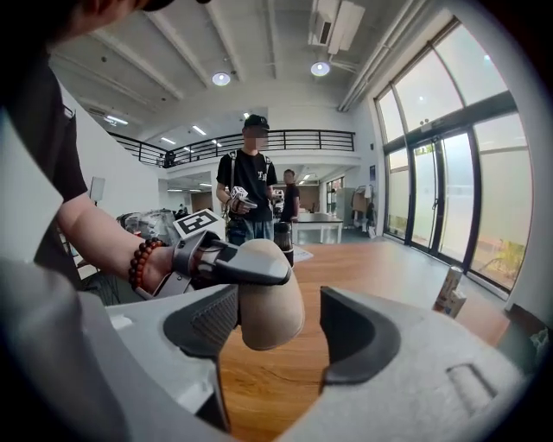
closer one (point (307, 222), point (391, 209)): Point (307, 222)
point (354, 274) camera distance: 0.6 m
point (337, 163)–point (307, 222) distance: 3.4 m
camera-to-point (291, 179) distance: 2.3 m
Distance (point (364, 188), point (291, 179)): 2.9 m
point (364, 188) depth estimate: 3.7 m
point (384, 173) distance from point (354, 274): 4.3 m
